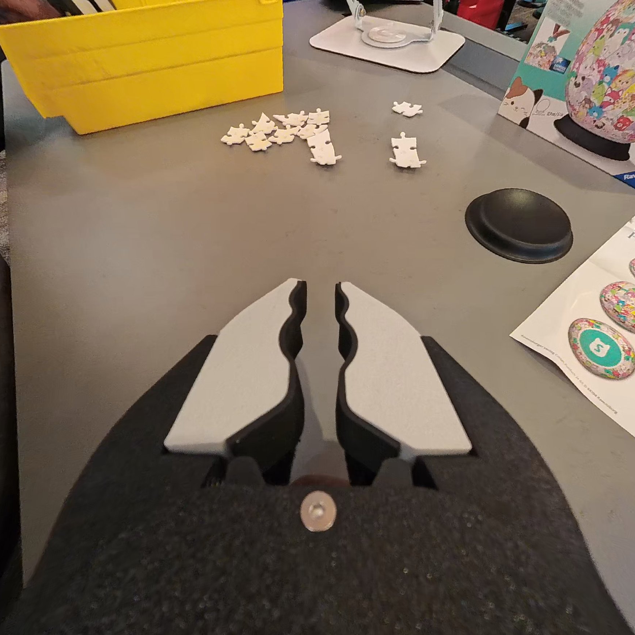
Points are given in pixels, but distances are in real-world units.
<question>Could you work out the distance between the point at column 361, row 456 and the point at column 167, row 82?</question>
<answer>~45.0 centimeters</answer>
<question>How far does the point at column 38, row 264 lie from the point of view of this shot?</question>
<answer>~25.4 centimeters</answer>
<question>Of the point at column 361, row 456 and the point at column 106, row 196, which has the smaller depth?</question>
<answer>the point at column 361, row 456</answer>
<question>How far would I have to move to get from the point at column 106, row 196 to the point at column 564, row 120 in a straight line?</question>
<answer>~49.0 centimeters</answer>
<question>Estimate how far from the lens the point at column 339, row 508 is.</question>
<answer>~5.1 centimeters</answer>
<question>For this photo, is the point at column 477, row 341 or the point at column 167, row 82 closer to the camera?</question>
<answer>the point at column 477, row 341</answer>
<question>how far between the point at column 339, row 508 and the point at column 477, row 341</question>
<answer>~19.5 centimeters</answer>
